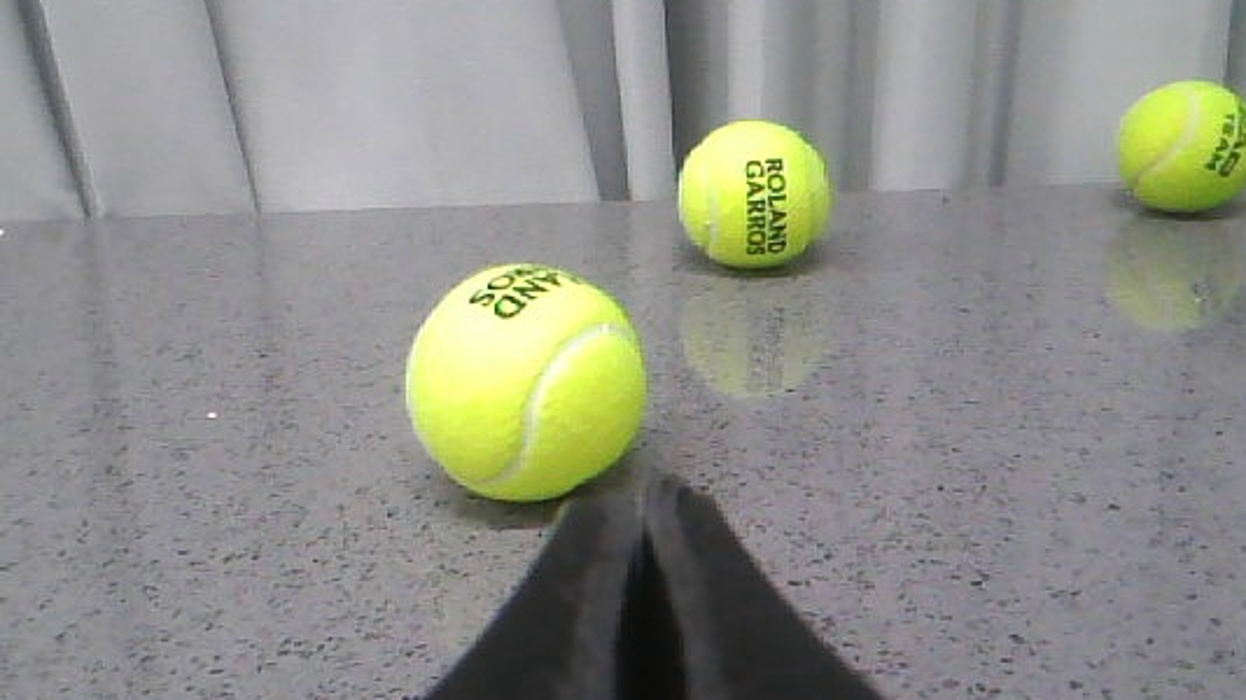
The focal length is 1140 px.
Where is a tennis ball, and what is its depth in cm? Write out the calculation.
Pixel: (523, 367)
Edge pixels: (442, 466), (611, 297)
Size in the image = √((611 - 442)² + (466 - 297)²) = 239 px
Actual size ≈ 6.5 cm
Depth = focal length × actual size / size in the image = 1140 × 6.5 / 239 = 31.0 cm
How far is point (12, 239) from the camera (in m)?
0.64
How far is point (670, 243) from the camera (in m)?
0.58
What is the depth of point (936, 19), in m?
0.63
